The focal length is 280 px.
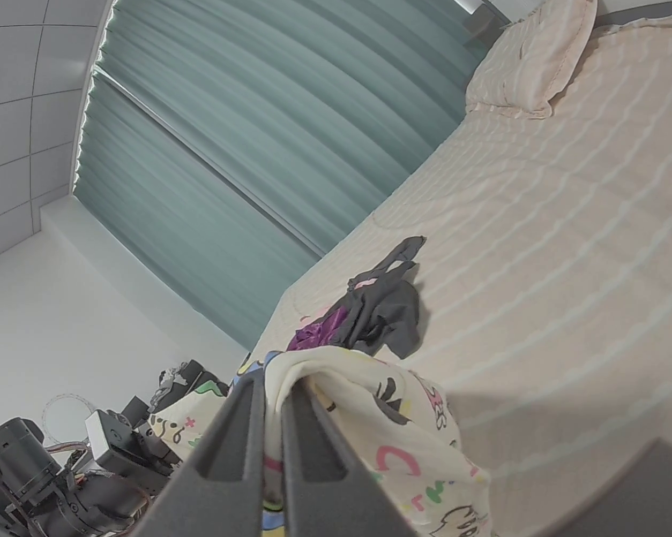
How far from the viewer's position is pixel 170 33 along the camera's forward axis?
1240 millimetres

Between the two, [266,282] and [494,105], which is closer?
[494,105]

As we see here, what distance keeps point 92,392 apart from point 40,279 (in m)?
1.362

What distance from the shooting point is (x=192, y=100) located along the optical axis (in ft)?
4.956

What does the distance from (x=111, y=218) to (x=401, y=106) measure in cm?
292.7

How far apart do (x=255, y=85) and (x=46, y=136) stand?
6.709 ft

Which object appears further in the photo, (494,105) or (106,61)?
(106,61)

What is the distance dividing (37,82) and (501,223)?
9.286ft

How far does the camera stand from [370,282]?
2.703ft

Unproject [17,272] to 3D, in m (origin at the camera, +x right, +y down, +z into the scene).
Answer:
(-3.265, 0.185, 1.701)

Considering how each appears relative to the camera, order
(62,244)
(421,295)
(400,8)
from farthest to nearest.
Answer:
(62,244), (400,8), (421,295)

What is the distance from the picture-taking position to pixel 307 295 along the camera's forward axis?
1.384 meters

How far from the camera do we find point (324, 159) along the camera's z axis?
5.440ft

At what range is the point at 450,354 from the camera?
454 millimetres

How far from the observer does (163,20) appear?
1.181 metres

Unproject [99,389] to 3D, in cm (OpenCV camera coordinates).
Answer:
(-213.0, 125.7, 193.4)

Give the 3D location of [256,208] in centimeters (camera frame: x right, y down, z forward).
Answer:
(-56.7, -43.5, 191.9)

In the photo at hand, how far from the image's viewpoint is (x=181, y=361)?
253.6cm

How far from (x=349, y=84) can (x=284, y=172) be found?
2.275 feet

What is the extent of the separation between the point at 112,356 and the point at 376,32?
3.438 m

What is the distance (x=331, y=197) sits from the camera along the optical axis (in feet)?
5.881

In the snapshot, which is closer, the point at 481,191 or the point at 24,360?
the point at 481,191

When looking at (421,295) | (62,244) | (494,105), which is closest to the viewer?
(421,295)
